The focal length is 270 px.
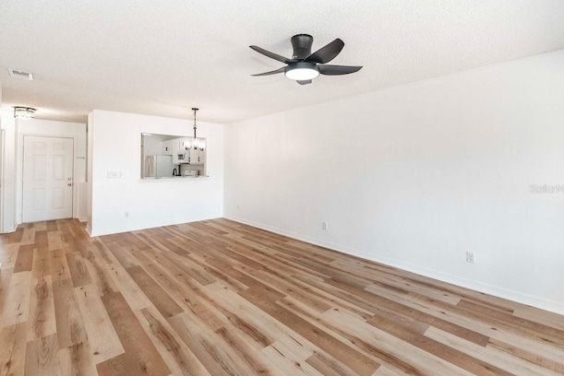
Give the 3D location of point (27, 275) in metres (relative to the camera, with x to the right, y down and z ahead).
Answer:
(-3.10, 1.06, 3.30)

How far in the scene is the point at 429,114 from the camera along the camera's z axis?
3368mm

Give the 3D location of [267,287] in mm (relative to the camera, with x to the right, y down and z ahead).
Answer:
(-167, 1130, 3093)

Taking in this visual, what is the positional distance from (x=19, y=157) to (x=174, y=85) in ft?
16.6

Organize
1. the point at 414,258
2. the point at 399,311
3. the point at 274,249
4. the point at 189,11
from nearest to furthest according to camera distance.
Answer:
1. the point at 189,11
2. the point at 399,311
3. the point at 414,258
4. the point at 274,249

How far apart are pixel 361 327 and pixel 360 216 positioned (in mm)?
2033

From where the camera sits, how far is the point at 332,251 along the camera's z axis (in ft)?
14.5

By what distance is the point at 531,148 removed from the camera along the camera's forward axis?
2.71 m

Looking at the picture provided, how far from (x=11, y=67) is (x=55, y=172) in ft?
14.6

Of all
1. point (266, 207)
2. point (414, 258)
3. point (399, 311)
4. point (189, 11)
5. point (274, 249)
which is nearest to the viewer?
point (189, 11)

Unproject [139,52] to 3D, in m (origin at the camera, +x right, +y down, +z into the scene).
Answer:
(-1.36, -1.30, 2.60)

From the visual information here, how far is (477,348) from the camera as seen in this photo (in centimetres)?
208

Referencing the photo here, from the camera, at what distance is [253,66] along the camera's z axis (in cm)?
296

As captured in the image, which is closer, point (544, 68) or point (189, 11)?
point (189, 11)

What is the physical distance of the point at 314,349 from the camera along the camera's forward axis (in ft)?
6.71

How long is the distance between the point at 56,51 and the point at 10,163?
4.71m

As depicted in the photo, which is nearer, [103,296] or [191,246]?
[103,296]

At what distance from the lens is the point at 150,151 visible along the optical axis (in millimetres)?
5909

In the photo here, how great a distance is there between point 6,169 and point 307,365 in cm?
707

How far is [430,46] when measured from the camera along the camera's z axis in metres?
2.50

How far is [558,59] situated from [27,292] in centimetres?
577

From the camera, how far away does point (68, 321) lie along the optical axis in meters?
2.36
